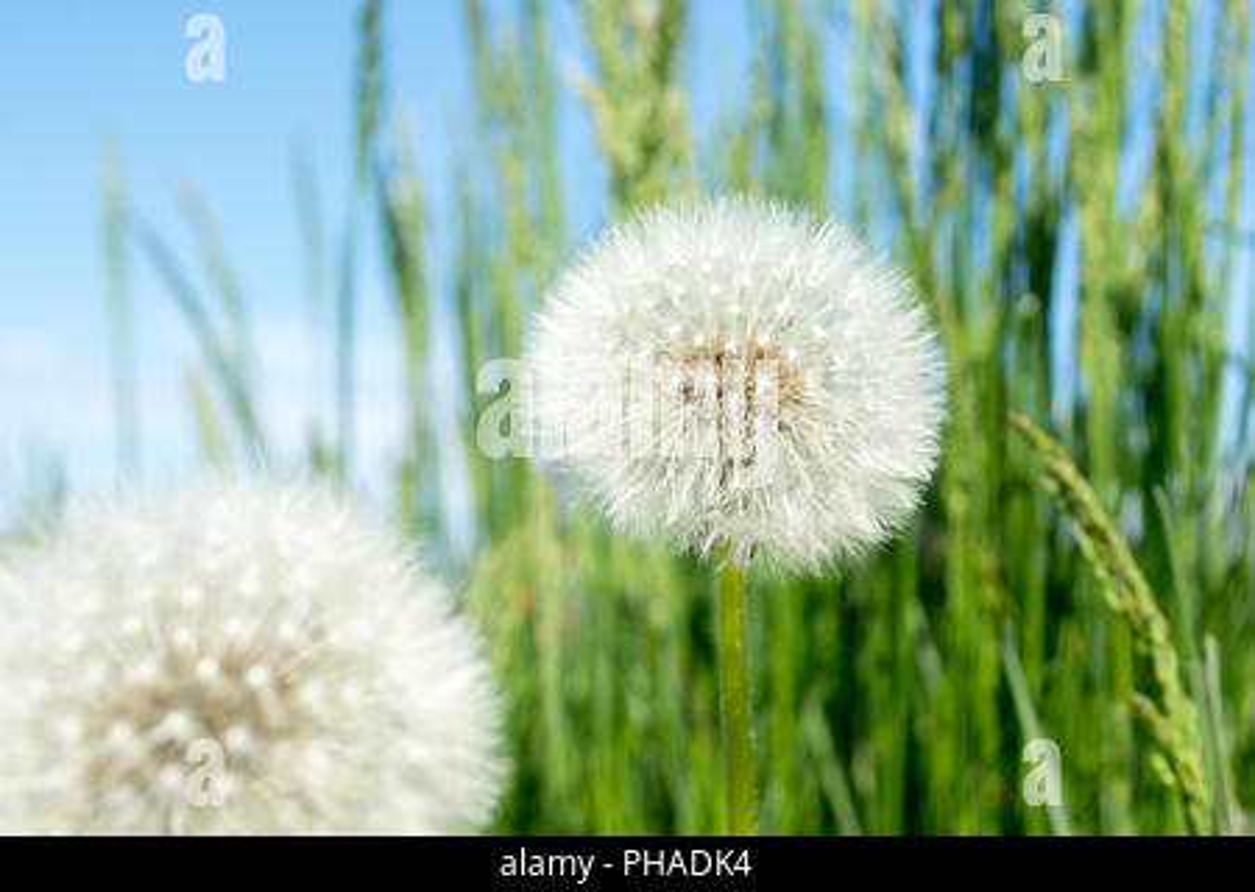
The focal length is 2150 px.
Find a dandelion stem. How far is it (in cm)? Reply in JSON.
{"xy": [734, 703], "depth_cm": 24.2}
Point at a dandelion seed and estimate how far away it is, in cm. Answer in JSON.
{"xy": [793, 338], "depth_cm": 25.6}
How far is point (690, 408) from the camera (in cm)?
25.5
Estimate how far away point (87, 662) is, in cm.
24.7
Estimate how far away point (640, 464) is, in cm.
25.4
